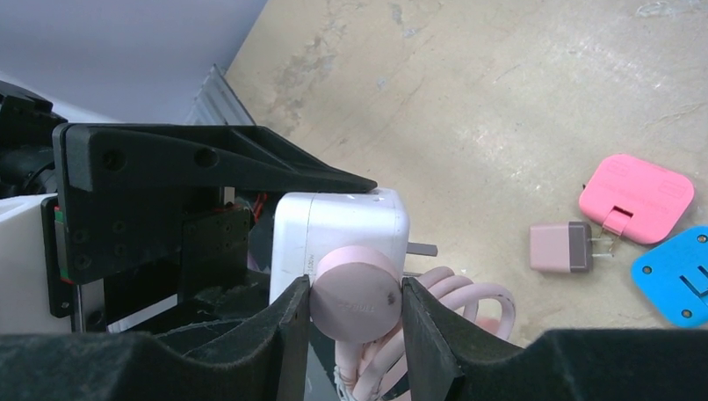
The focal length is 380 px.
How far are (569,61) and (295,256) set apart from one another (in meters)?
0.329

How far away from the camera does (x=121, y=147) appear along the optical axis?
13.7cm

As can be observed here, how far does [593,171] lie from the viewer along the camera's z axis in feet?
1.046

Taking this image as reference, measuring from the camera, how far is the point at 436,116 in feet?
1.394

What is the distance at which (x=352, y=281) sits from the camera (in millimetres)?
133

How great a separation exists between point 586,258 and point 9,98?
0.394 metres

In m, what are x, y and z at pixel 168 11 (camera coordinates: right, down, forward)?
(-0.306, -0.310, 0.634)

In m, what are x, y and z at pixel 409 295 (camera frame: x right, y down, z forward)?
(0.018, 0.030, 0.119)

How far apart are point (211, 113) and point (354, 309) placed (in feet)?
2.220

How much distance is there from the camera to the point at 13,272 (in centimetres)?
13.9

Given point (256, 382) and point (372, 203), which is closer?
point (256, 382)

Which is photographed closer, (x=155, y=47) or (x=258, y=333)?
(x=258, y=333)

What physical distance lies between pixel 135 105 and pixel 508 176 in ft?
2.199

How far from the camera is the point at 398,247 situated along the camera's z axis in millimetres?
152

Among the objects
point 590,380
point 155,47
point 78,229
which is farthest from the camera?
point 155,47

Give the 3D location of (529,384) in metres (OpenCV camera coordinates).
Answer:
(0.020, 0.021, 0.042)

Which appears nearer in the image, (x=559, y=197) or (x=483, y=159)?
(x=559, y=197)

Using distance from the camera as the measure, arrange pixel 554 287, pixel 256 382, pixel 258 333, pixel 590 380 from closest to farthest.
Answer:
pixel 590 380 < pixel 256 382 < pixel 258 333 < pixel 554 287

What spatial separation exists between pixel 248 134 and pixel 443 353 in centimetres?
16.2

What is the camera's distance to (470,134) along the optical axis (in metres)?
0.395

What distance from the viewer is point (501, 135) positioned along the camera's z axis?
37.5 cm

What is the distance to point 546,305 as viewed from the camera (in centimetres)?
32.5

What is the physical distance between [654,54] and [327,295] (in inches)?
13.53
